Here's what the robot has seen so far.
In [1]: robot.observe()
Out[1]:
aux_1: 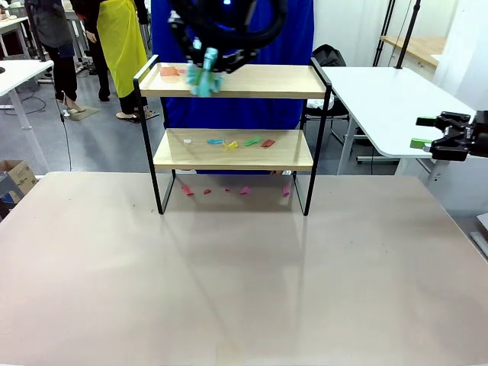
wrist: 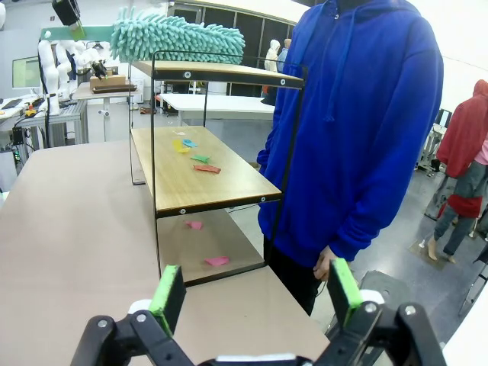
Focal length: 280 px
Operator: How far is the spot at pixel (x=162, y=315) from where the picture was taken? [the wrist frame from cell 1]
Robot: 10.8 cm.
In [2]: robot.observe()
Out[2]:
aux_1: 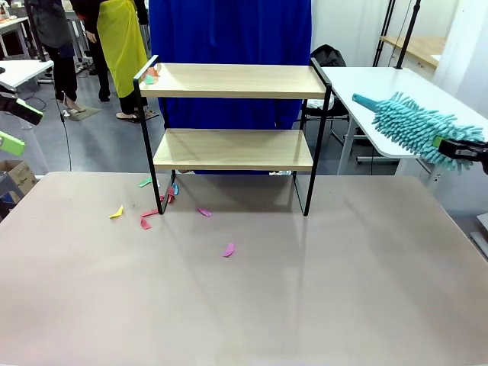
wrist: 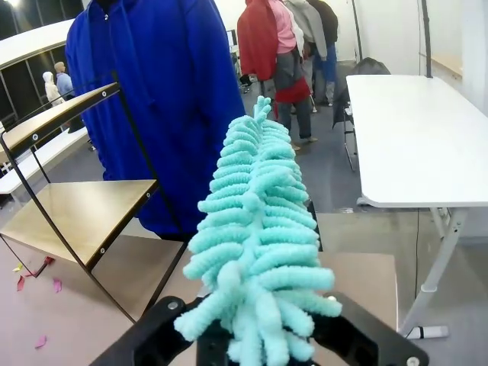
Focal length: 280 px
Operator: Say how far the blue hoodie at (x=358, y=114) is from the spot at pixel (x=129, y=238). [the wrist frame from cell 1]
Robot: About 52.5 cm.
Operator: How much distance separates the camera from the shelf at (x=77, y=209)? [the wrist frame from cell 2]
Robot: It's roughly 43.9 cm from the lens.
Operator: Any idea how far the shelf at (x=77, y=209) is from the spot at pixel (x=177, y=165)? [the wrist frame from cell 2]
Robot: Close to 26.3 cm.
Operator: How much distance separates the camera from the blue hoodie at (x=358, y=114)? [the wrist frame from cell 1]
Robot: Estimated at 48.7 cm.
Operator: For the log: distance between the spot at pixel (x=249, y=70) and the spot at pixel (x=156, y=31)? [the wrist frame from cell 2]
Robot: approx 175.4 cm
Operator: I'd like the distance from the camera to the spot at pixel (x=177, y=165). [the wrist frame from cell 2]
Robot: About 63.3 cm from the camera.
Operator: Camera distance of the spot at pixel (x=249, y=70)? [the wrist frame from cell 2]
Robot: About 207.9 cm from the camera.
